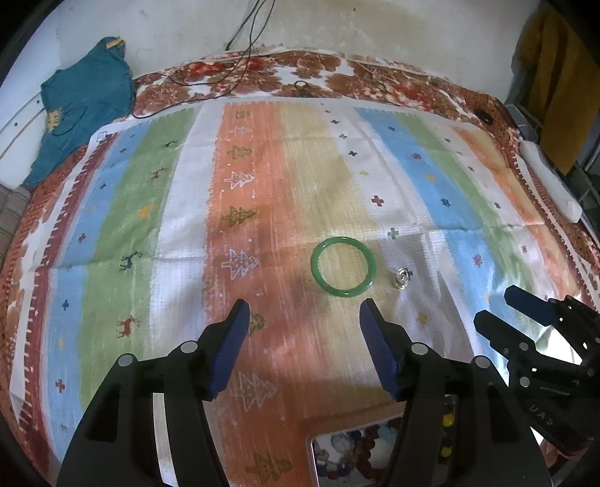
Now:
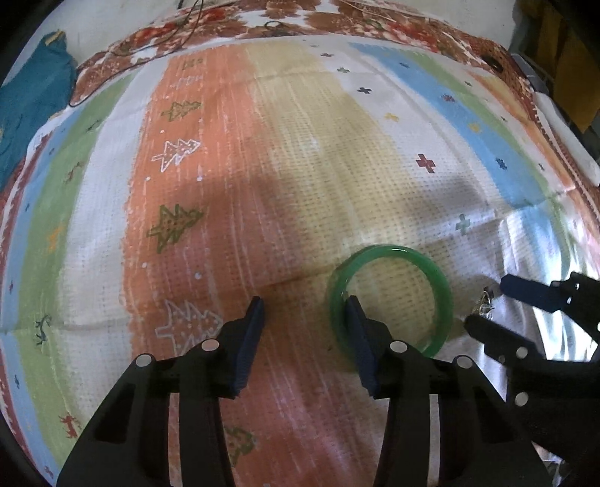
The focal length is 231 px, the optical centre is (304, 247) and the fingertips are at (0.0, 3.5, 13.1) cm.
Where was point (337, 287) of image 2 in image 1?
[316, 252]
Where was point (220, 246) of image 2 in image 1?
[263, 228]
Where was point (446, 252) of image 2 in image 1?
[379, 245]
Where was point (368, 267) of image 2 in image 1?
[333, 245]
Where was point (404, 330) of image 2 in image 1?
[349, 279]
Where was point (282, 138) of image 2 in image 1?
[298, 182]
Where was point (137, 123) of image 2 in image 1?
[209, 154]
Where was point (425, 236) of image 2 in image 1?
[367, 236]
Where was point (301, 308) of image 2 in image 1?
[298, 259]
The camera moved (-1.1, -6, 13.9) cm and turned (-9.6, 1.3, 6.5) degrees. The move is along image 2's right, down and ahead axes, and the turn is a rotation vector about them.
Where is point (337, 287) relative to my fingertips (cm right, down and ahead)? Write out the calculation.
In image 1: (316, 252)
Lens distortion: small
Corrected for the turn = (316, 252) rotated by (9.6, -1.3, -6.5) degrees = (309, 212)
Parallax in y = 212 − 287 = -75 px
Pixels from centre = 212 − 247 = -35 px
Depth = (focal length × move down − pixels from centre × move ahead) / parallax = (231 × (-6) − (-35) × 13.9) / (-75) = (-1386 − (-486.5)) / (-75) = -899.5 / (-75) = 12.0 cm
Right of the camera = (x − centre x) × depth / focal length = (337 − 304) × 12.0 / 231 = 1.7 cm
Down from the camera = (y − centre y) × depth / focal length = (287 − 247) × 12.0 / 231 = 2.1 cm
From the fingertips = (right, down, depth) − fingertips = (1.7, 2.1, 12.0) − (0.0, 3.5, 13.1) = (1.7, -1.4, -1.1) cm
Is that point where the fingertips would close? maybe
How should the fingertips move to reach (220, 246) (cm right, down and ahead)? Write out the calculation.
In image 1: (263, 228)
Lens distortion: small
Corrected for the turn = (263, 228) rotated by (9.6, -1.3, -6.5) degrees = (252, 193)
Parallax in y = 193 − 246 = -53 px
Pixels from centre = 193 − 247 = -54 px
Depth = (focal length × move down − pixels from centre × move ahead) / parallax = (231 × (-6) − (-54) × 13.9) / (-53) = (-1386 − (-750.6)) / (-53) = -635.4 / (-53) = 12.0 cm
Right of the camera ≈ -4.6 cm
Down from the camera ≈ 0.0 cm
From the fingertips = (right, down, depth) − fingertips = (-4.6, 0.0, 12.0) − (0.0, 3.5, 13.1) = (-4.6, -3.5, -1.1) cm
Is that point where the fingertips would close? no
